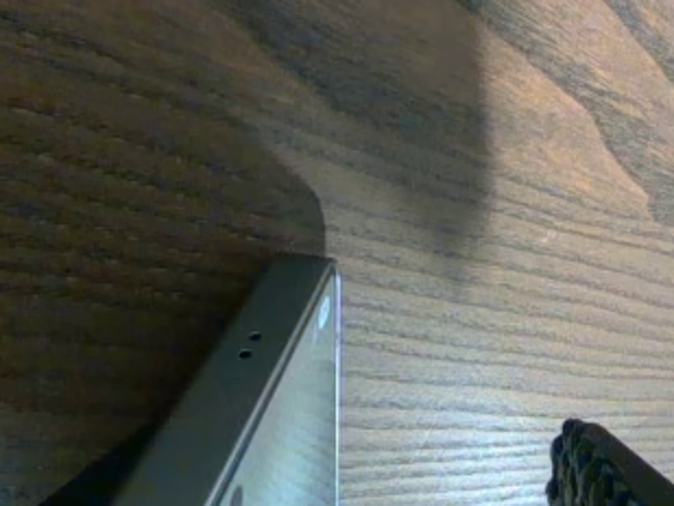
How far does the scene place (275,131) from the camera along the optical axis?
0.087 m

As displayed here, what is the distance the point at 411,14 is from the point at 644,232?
0.079 m

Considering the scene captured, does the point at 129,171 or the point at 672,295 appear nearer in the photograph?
the point at 129,171

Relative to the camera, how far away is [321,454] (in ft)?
0.313

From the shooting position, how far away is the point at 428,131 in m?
0.100

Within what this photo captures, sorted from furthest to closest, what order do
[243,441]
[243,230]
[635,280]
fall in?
[635,280] > [243,230] > [243,441]

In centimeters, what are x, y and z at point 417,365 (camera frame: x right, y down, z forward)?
(1.4, 1.9, 12.0)

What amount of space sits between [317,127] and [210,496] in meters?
0.047

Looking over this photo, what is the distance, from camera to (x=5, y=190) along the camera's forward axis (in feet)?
0.239

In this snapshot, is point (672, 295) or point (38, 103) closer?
point (38, 103)

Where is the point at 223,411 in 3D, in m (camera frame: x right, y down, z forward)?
(-0.011, 0.015, 0.071)

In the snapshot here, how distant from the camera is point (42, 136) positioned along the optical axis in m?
0.072

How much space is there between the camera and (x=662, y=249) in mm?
149

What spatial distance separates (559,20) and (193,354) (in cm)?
7.2

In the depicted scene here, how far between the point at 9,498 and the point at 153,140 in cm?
4.7

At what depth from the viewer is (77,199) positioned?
0.077 m

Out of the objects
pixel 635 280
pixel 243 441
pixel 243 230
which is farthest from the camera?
pixel 635 280

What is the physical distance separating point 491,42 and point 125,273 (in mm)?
59

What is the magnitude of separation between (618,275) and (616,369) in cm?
2.7

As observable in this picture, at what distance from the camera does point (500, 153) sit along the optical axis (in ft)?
0.360

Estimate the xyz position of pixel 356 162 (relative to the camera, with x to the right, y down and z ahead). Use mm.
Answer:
(3, -12, 95)

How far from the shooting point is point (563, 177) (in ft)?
0.396
